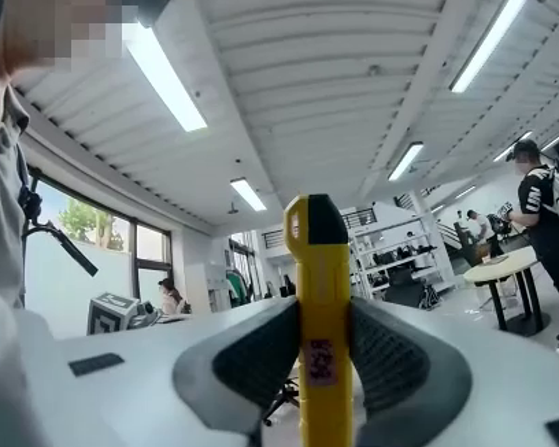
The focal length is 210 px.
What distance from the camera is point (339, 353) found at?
101mm

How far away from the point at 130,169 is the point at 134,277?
160.0 cm

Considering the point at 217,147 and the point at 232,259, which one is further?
the point at 232,259

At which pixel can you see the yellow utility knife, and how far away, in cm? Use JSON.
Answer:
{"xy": [319, 324], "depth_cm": 10.4}

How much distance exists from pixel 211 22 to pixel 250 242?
16.865 feet

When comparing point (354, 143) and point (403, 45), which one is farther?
point (354, 143)

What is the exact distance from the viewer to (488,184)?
3509 millimetres

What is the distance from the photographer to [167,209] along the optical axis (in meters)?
3.62

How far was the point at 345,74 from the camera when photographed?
5.378 feet

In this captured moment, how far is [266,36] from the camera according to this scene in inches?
49.17

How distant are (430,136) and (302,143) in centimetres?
229.7

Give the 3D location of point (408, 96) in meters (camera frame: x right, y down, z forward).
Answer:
(1.460, -1.474, 1.858)

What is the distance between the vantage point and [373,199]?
14.549ft

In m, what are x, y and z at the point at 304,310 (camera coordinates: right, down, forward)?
(0.012, 0.046, 0.107)

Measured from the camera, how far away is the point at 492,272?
1362 millimetres

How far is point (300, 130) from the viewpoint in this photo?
94.82 inches

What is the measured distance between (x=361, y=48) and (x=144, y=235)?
13.499 ft

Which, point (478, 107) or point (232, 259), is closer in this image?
point (478, 107)
